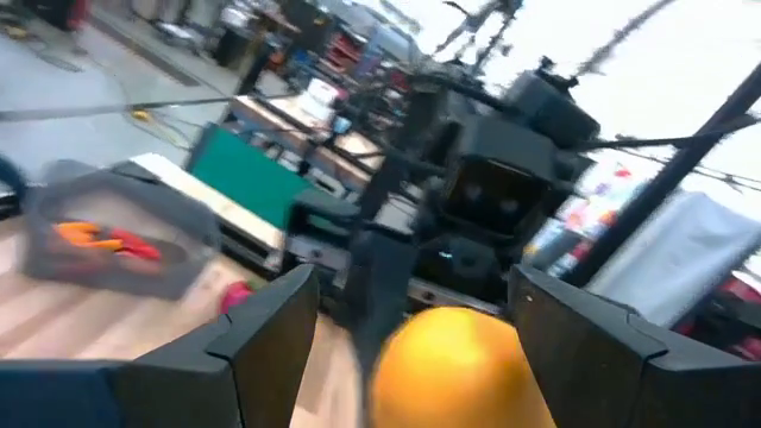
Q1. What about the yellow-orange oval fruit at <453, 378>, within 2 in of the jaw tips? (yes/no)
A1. yes

